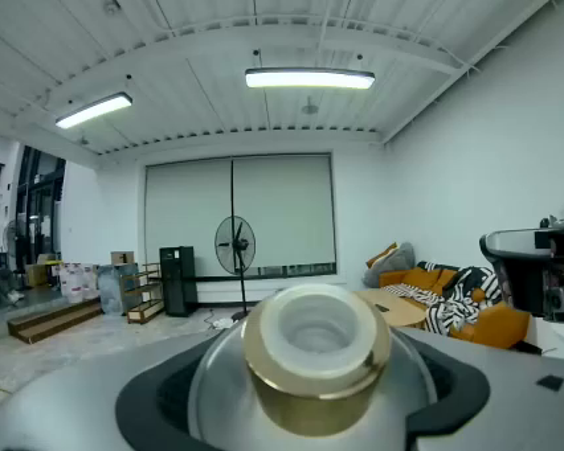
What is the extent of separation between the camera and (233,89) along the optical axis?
2256 millimetres

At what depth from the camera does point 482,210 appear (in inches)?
59.27

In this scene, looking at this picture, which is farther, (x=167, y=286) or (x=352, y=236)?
(x=352, y=236)

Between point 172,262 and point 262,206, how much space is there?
1743 mm

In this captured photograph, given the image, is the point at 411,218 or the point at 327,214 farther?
the point at 327,214

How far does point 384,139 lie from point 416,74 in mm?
1503

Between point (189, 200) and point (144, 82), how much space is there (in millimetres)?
2126

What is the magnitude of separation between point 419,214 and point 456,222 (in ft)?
2.437

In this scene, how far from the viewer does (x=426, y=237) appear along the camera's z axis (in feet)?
8.045

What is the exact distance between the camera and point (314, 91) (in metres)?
2.329

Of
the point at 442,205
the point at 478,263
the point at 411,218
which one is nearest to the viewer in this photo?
the point at 478,263

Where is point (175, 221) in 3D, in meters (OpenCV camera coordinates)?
(-2.014, -0.080, 3.634)

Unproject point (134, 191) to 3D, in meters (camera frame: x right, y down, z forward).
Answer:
(-2.854, -0.663, 3.480)

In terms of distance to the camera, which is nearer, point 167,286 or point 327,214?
point 167,286

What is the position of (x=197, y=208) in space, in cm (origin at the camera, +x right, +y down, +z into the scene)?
(-155.8, -31.9, 363.3)

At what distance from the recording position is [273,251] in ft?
11.620

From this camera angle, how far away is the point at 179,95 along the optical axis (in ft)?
7.414

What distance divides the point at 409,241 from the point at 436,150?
149.4 cm

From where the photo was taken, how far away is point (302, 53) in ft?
5.520

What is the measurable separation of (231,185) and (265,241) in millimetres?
1197

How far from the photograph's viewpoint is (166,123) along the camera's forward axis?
2.885 m

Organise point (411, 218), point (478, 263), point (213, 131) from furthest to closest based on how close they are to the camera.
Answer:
point (213, 131), point (411, 218), point (478, 263)

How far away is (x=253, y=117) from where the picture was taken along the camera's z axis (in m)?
2.946
